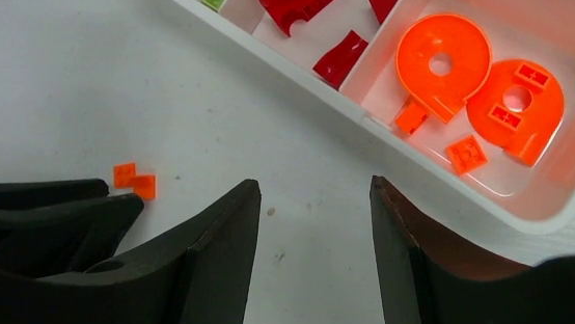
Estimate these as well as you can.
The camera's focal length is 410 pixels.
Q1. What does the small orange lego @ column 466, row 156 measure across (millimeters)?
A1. 16 mm

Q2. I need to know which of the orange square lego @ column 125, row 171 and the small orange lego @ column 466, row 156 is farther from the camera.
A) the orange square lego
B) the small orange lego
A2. A

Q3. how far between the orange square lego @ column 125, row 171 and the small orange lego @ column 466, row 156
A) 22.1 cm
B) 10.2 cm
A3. A

